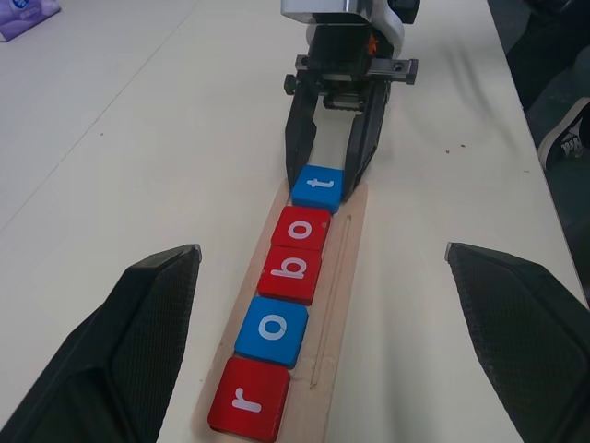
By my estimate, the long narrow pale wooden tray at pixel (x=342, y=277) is 0.196 meters from the camera.
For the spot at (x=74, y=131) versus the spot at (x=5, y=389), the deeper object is the spot at (x=74, y=131).
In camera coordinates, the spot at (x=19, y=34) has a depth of 0.532 meters.
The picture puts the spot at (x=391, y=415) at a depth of 0.155 meters.
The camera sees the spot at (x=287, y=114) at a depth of 0.301 meters.
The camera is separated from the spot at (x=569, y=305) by 0.066 meters.
